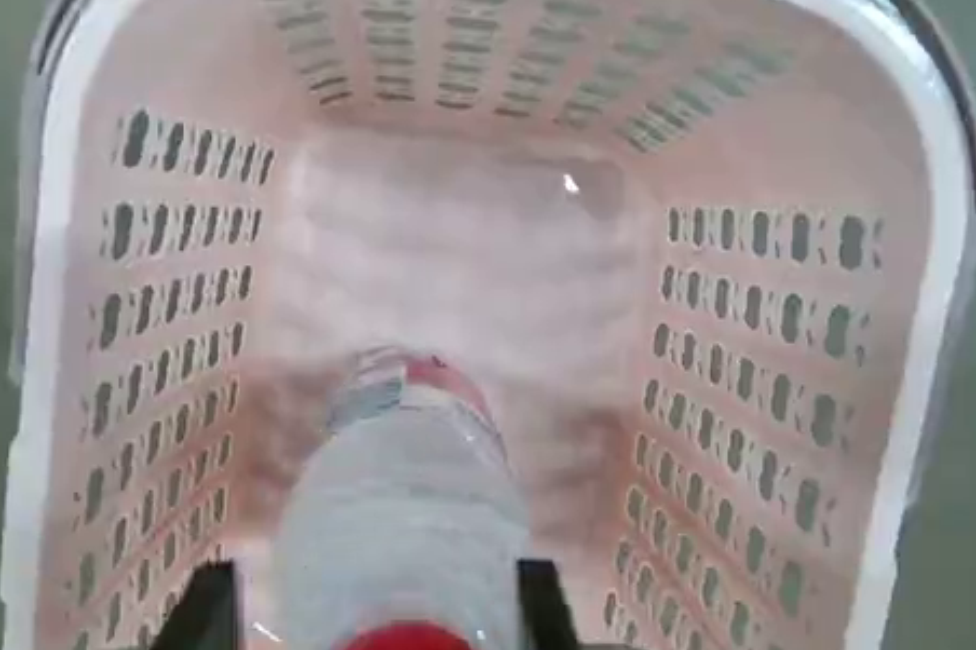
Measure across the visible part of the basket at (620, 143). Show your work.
True span ≈ 19.6 cm
Edges: (18, 313), (943, 354)
Apparent span = √((943 − 18)² + (354 − 313)²) = 926 px
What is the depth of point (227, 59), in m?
0.221
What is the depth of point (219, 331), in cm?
29.6
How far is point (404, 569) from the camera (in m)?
0.156
